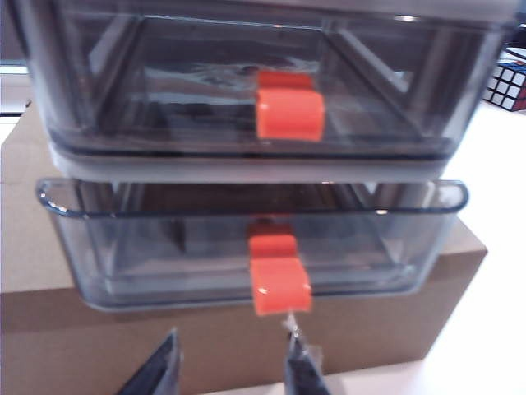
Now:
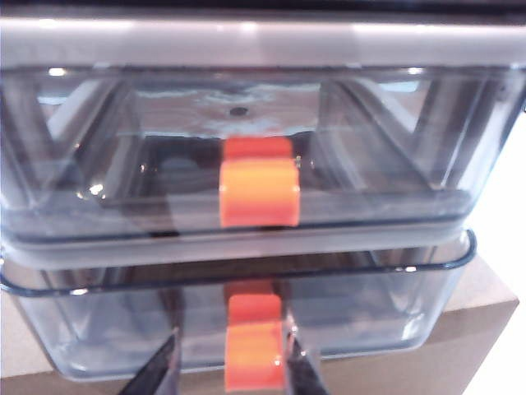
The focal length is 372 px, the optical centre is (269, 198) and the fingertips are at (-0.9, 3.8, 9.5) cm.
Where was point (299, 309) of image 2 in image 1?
[306, 247]
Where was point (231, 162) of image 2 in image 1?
[265, 89]
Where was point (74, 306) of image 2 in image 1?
[102, 232]
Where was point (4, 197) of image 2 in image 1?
[55, 111]
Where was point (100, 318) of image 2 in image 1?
[127, 246]
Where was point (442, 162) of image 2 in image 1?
[431, 112]
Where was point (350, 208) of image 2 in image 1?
[355, 141]
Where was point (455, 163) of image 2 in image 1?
[441, 114]
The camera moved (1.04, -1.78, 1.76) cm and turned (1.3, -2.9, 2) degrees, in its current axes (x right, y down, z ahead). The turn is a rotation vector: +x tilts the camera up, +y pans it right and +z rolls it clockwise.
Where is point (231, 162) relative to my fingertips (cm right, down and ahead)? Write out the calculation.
In image 1: (265, 89)
Lens distortion: small
Corrected for the turn = (265, 89) rotated by (-1.3, 2.9, -2) degrees = (280, 98)
Shift in y = 98 − 162 = -64 px
Pixels from centre = 98 − 198 = -100 px
Depth = (focal length × move down − pixels from centre × move ahead) / shift = (372 × (-1.78) − (-100) × 1.76) / (-64) = (-662.16 − (-176)) / (-64) = -486.16 / (-64) = 7.6 cm
Right of the camera = (x − centre x) × depth / focal length = (231 − 269) × 7.6 / 372 = -0.8 cm
Down from the camera = (y − centre y) × depth / focal length = (162 − 198) × 7.6 / 372 = -0.7 cm
Offset = (right, down, depth) − fingertips = (-0.8, -0.7, 7.6) − (-0.9, 3.8, 9.5) = (0.1, -4.5, -1.9) cm
Between the fingers? no
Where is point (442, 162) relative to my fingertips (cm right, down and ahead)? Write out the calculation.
In image 1: (431, 112)
Lens distortion: small
Corrected for the turn = (431, 112) rotated by (-1.3, 2.9, -2) degrees = (450, 113)
Shift in y = 113 − 162 = -49 px
Pixels from centre = 113 − 198 = -85 px
Depth = (focal length × move down − pixels from centre × move ahead) / shift = (372 × (-1.78) − (-85) × 1.76) / (-49) = (-662.16 − (-149.6)) / (-49) = -512.56 / (-49) = 10.5 cm
Right of the camera = (x − centre x) × depth / focal length = (442 − 269) × 10.5 / 372 = 4.9 cm
Down from the camera = (y − centre y) × depth / focal length = (162 − 198) × 10.5 / 372 = -1.0 cm
Offset = (right, down, depth) − fingertips = (4.9, -1.0, 10.5) − (-0.9, 3.8, 9.5) = (5.8, -4.8, 1.0) cm
Between the fingers? no
